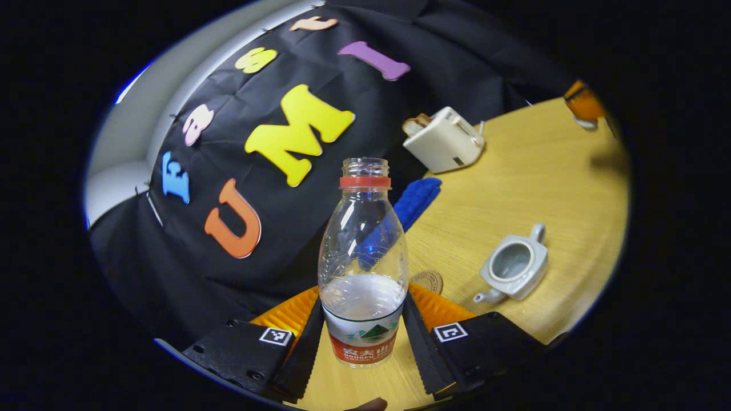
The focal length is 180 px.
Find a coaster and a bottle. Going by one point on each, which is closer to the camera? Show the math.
Coaster: at (427, 278), depth ≈ 26.2 cm
Bottle: at (364, 256), depth ≈ 9.3 cm
Comparison: 9.3 < 26.2
Answer: bottle
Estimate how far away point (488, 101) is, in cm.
45.1
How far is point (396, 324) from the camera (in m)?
0.100
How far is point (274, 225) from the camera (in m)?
0.580
